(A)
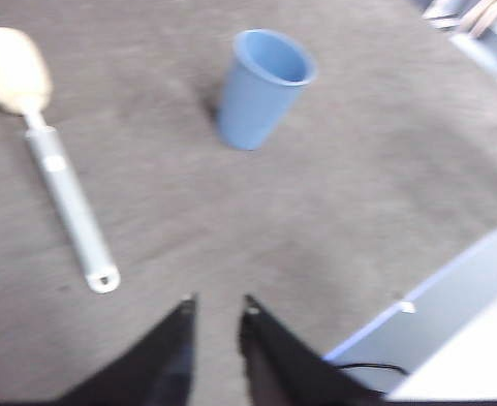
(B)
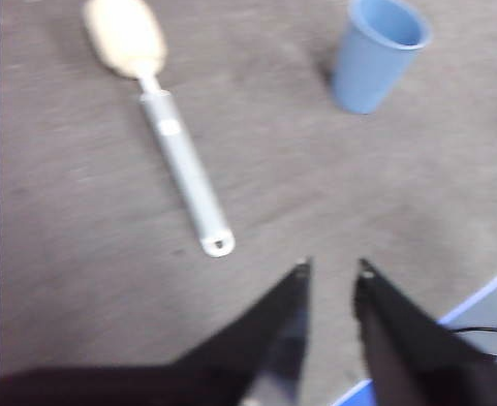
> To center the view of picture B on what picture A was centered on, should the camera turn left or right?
right
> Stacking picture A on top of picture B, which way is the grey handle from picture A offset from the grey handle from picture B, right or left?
left
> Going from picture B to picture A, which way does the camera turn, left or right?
right
